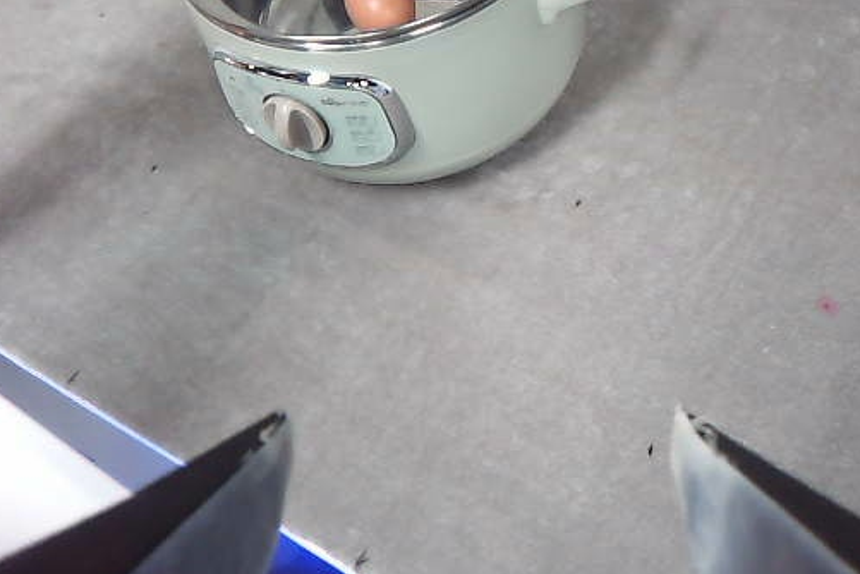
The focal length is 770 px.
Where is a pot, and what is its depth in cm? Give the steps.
Location: (416, 97)
Edges: (198, 28), (584, 28)
Size in pixels = 584 - 198 = 386 px
True size ≈ 22.4 cm
Depth = focal length * true size / size in pixels = 770 * 22.4 / 386 = 44.7 cm
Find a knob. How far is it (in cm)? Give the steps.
Location: (294, 121)
Edges: (278, 95), (314, 152)
Size in pixels = sqrt((314 - 278)^2 + (152 - 95)^2) = 67 px
True size ≈ 3.8 cm
Depth = focal length * true size / size in pixels = 770 * 3.8 / 67 = 43.7 cm
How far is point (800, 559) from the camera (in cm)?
9.3
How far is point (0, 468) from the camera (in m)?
0.442
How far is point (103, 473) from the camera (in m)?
0.436
